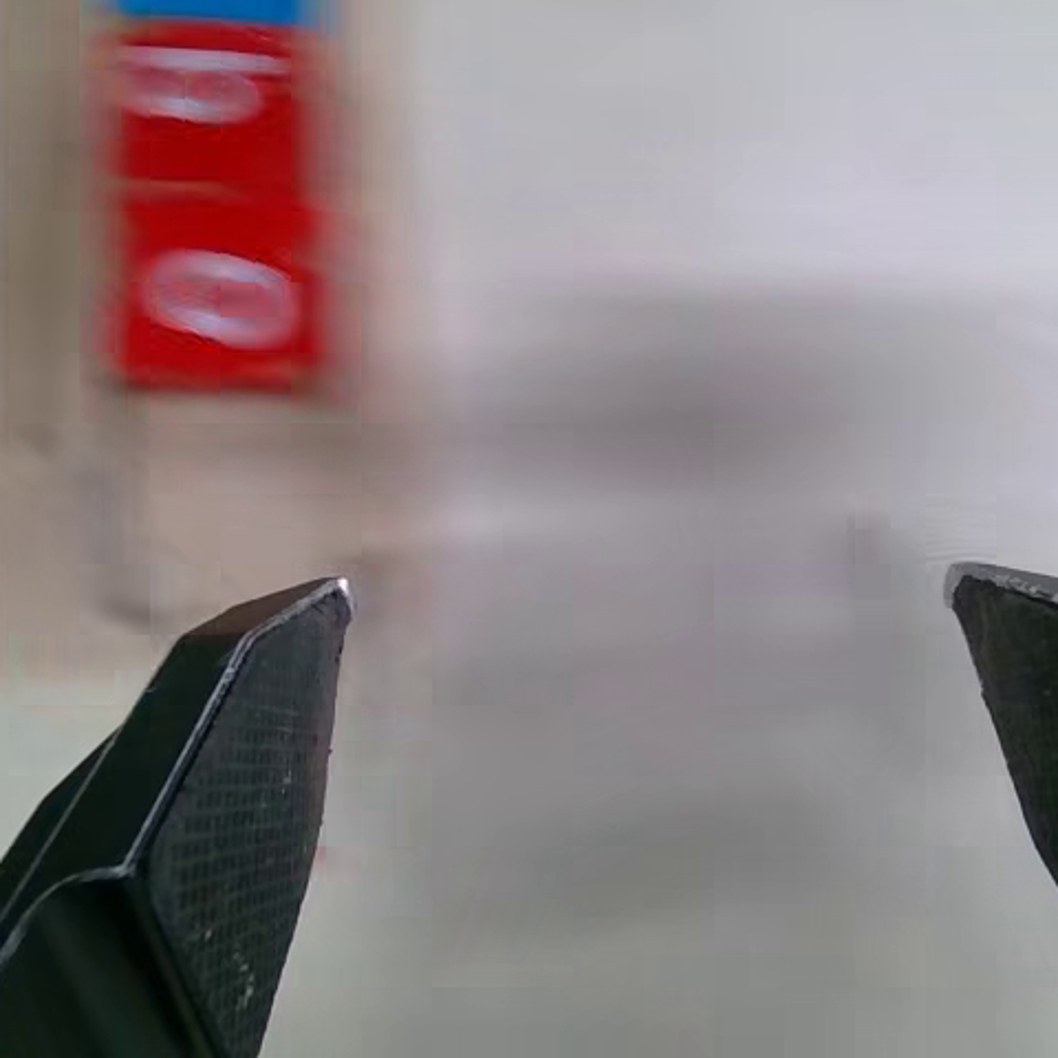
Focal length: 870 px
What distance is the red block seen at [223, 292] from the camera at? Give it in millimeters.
Somewhere near 127 millimeters.

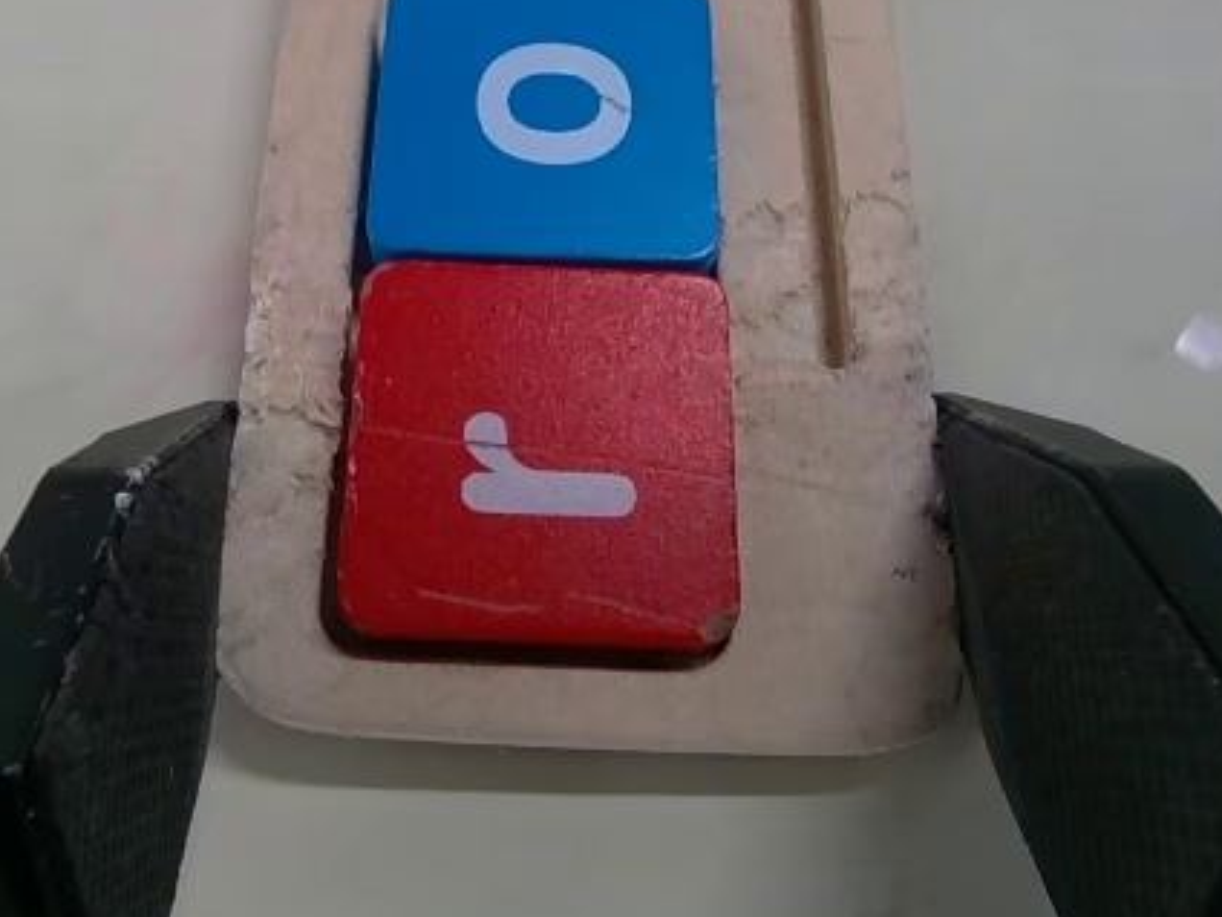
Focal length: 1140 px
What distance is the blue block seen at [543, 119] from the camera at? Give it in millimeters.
Somewhere near 105 millimeters.

